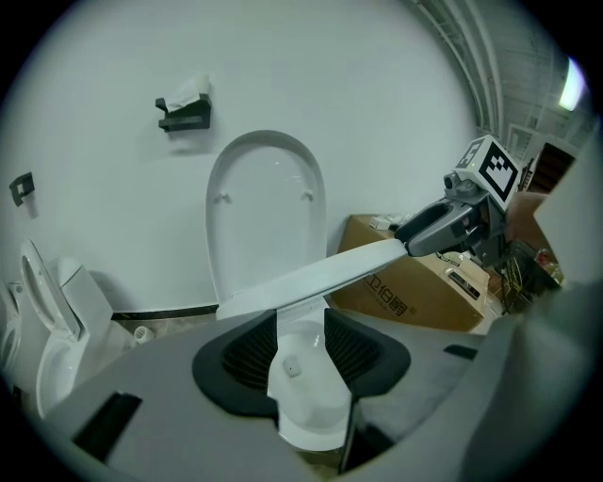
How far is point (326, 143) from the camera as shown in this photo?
0.569 m

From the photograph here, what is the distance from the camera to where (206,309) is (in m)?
0.789

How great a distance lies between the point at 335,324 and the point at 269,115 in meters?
0.654

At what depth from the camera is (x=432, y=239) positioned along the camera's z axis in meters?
0.134

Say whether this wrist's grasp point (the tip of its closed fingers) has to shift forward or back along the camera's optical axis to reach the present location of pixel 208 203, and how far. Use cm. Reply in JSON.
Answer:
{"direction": "forward", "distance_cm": 20.1}

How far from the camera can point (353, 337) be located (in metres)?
0.065

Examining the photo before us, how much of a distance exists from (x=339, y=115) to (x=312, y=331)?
916mm

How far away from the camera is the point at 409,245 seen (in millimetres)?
155

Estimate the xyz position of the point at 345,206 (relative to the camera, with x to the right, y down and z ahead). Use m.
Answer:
(0.255, -0.208, 0.809)

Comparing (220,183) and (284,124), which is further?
(284,124)

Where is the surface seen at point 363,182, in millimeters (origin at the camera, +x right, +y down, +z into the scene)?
(356, -350, 760)

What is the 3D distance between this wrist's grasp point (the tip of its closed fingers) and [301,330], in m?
0.518

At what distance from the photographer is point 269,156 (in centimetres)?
36.3

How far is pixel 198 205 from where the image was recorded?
0.502m

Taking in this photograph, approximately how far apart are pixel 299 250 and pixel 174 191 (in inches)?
21.65

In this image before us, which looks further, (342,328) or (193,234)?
(193,234)

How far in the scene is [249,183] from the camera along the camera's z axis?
36.4 cm

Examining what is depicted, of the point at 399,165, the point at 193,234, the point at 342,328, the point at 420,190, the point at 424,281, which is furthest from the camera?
the point at 420,190

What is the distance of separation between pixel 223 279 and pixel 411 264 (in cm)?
72.9

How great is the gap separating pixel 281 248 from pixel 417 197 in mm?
1333

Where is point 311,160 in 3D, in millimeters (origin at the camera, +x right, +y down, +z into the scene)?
(28, -253, 406)

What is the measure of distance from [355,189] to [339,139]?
0.295m

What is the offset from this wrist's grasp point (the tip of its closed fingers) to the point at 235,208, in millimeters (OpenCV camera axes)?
(-194, -146, 259)

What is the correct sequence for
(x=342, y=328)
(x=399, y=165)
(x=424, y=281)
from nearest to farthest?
(x=342, y=328)
(x=424, y=281)
(x=399, y=165)

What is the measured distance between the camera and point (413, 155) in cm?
79.2

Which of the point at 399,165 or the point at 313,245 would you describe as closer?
the point at 313,245

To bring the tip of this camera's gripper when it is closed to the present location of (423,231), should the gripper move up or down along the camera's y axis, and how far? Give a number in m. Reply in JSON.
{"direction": "up", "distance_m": 0.067}
